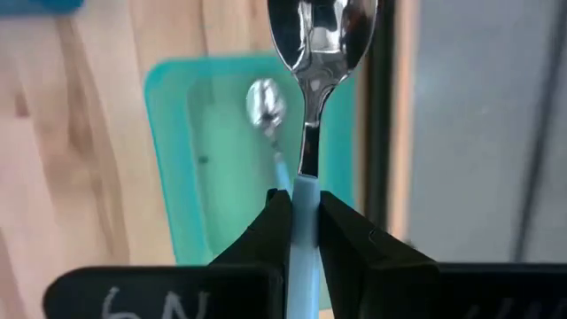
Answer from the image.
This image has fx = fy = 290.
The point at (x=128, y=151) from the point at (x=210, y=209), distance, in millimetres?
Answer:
85 millimetres or so.
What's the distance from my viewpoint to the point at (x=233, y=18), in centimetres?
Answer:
Close to 22.9 centimetres.
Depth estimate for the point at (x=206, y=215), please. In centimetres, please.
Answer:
Approximately 26.3 centimetres.
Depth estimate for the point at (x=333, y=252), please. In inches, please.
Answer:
I'd estimate 3.3 inches.
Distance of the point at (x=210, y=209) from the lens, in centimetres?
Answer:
Maybe 26.2 centimetres.
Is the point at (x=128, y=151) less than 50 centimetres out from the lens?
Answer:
yes
